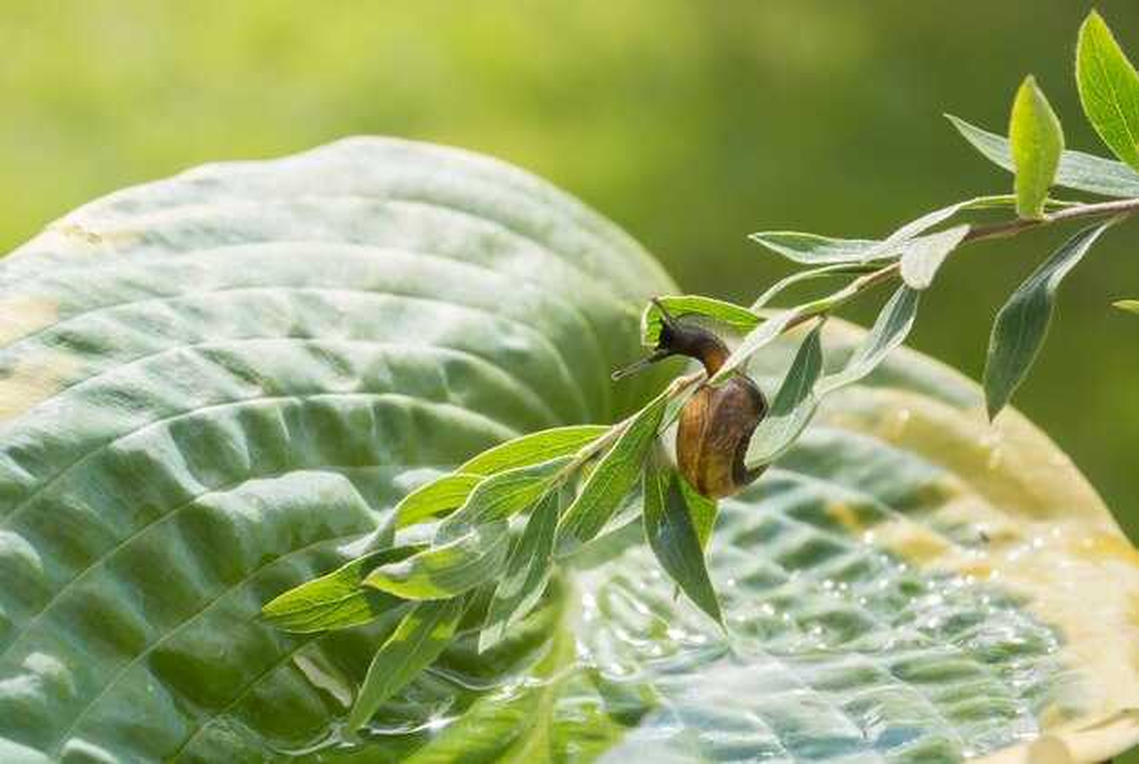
**Question:** What would you say the width of the narrow green leaf @ (x=1028, y=321) is?
**Answer:** 0.8 cm

**Question:** How long would the narrow green leaf @ (x=1028, y=321) be if I held it up to a ruler?
**Answer:** 3.4 cm

